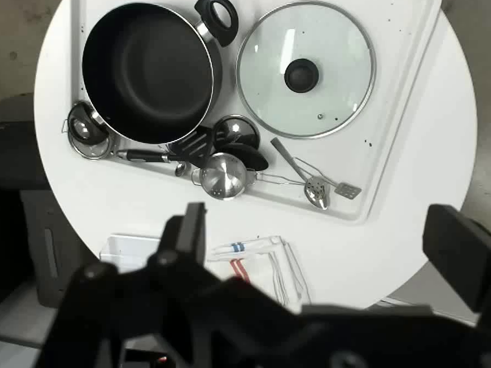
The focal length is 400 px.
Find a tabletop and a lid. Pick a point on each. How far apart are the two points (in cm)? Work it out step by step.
Tabletop: pixel (442, 110), depth ≈ 70.6 cm
Lid: pixel (328, 70), depth ≈ 72.0 cm
Offset across the image ≈ 21.0 cm
Depth offset = 72.0 - 70.6 = 1.4 cm
Total distance = √(offset across the image² + depth offset²) = √(21.0² + 1.4²) = 21.0 cm
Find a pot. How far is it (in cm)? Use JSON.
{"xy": [149, 72], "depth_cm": 80.5}
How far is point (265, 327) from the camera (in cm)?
8.3
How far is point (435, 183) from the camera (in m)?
0.758
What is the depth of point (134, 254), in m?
1.000
